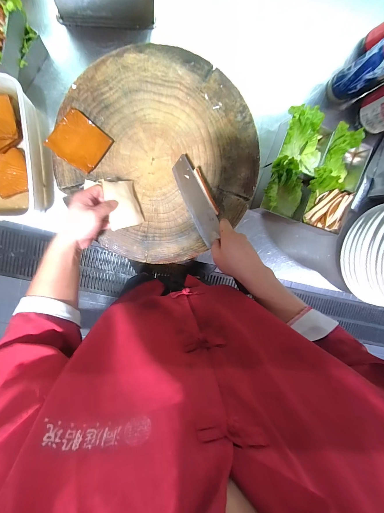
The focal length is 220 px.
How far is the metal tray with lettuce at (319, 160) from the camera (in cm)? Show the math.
Endpoints: (319, 106), (276, 215)
Real size ≈ 31.5 cm
Size in pixels = sqrt((319 - 276)^2 + (215 - 106)^2) = 117 px
Depth = focal length * real size / size in pixels = 220 * 31.5 / 117 = 59.2 cm
